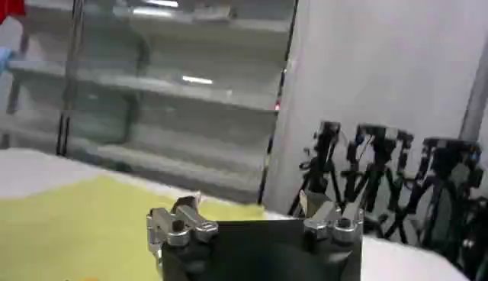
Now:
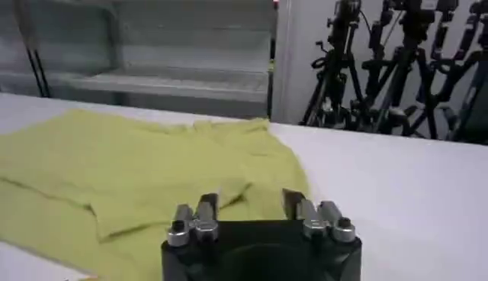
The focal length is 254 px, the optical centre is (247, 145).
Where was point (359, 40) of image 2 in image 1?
[339, 153]
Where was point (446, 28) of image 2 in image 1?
[406, 154]
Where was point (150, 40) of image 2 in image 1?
[164, 124]
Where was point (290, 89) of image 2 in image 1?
[278, 184]
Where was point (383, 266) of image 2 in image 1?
out of view
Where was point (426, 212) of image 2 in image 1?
out of view
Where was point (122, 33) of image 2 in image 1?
[141, 114]
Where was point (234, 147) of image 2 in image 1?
hidden
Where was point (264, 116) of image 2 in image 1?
[252, 205]
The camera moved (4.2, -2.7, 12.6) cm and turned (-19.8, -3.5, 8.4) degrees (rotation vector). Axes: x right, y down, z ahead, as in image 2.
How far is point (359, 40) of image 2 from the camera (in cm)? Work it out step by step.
Match in image 1: (339, 153)
Lens distortion: small
With the camera's turn undone = (339, 153) rotated by (19.8, 3.5, -8.4) degrees = (357, 45)
Parallax in y = 45 - 40 = 5 px, too small to triangulate
Depth by eye: about 124.7 cm
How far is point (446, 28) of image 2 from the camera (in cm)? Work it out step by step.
Match in image 1: (406, 154)
Lens distortion: small
With the camera's turn undone = (406, 154) rotated by (19.8, 3.5, -8.4) degrees = (433, 34)
Parallax in x = 433 - 446 = -13 px
Pixels from centre = 433 - 247 = 186 px
Depth = (focal length * move right - pixels from centre * move ahead) / parallax = (254 * 4.2 - 186 * 12.6) / (-13) = (1066.8 - 2343.6) / (-13) = -1276.8 / (-13) = 98.2 cm
